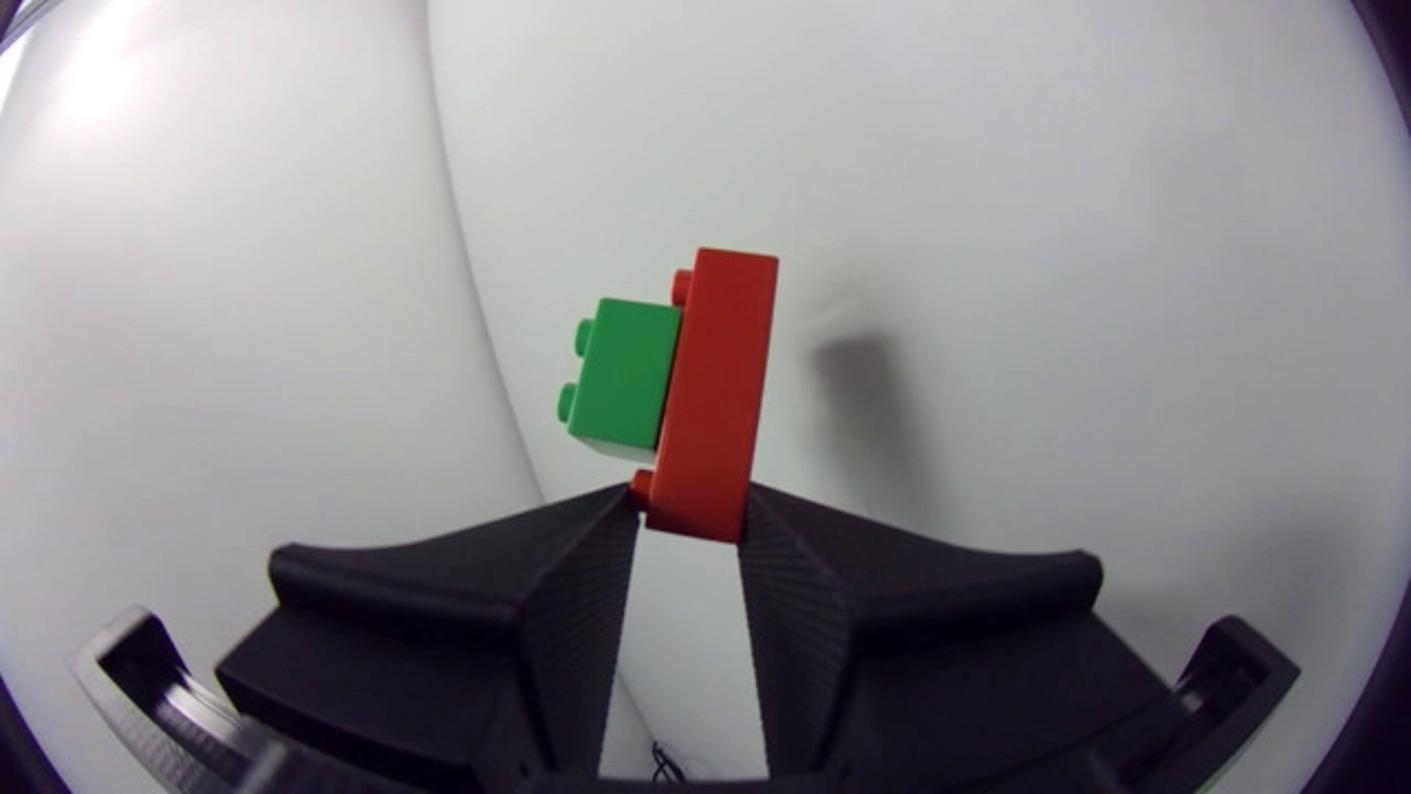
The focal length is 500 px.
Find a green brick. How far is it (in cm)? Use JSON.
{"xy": [622, 393], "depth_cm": 11.3}
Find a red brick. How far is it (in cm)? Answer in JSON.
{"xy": [711, 398], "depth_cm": 11.1}
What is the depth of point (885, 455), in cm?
13.9
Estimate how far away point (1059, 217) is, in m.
0.079
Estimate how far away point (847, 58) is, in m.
0.108
